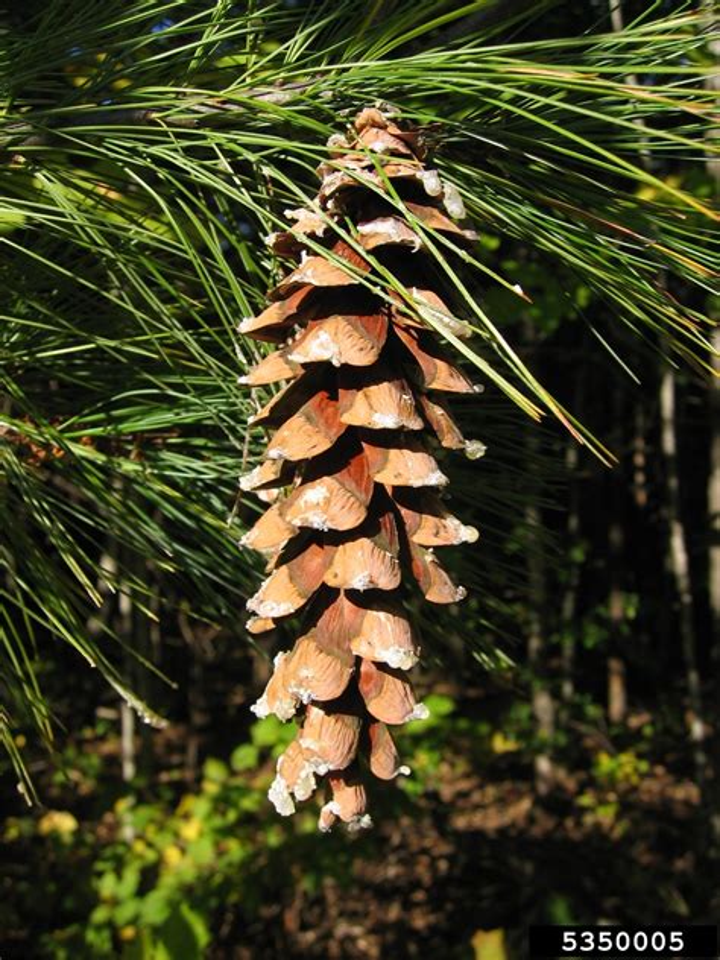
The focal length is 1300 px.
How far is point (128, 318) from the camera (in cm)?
29.8
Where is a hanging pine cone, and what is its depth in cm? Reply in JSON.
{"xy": [356, 462], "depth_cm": 27.2}
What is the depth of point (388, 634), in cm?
26.9
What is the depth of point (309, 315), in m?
0.27
